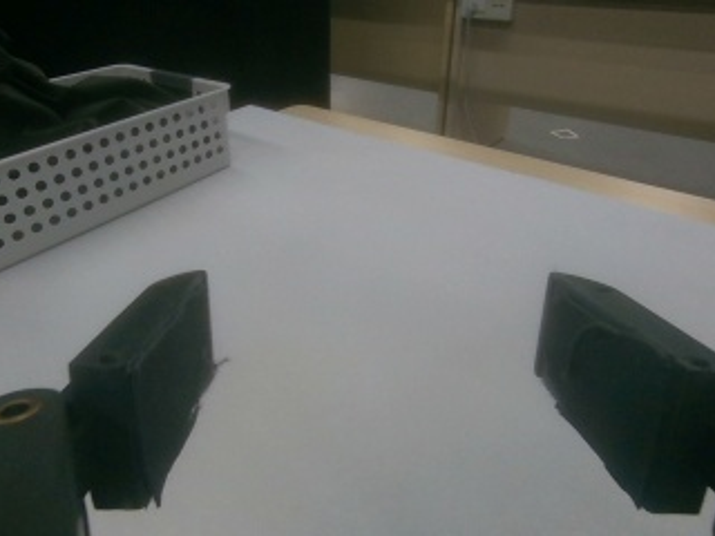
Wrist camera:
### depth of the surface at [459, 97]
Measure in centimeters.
187.1 centimeters

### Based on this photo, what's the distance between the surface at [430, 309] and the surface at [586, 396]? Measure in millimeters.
248 millimeters

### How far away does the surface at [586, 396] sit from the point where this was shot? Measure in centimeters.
8.4 centimeters

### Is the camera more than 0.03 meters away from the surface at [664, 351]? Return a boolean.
true

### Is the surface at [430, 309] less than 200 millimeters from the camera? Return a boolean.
false

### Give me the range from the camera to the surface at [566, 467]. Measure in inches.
9.4 inches

